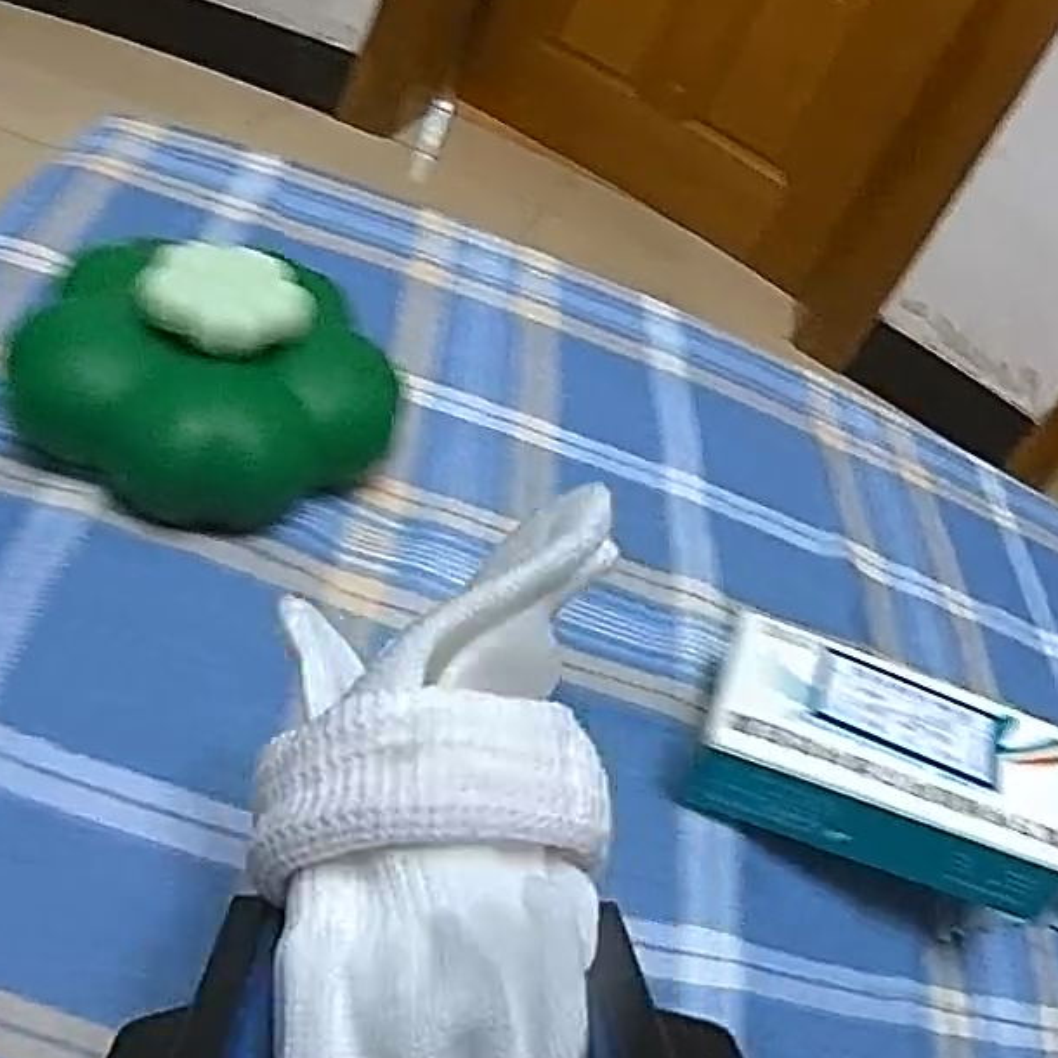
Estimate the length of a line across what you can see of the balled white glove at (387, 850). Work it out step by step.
Real span ≈ 3.8 cm
Opposite edges: (248, 847), (607, 856)
Span in pixels = √((607 − 248)² + (856 − 847)²) = 359 px
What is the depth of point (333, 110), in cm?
170.9
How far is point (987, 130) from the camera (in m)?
1.354
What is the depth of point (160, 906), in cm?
17.3
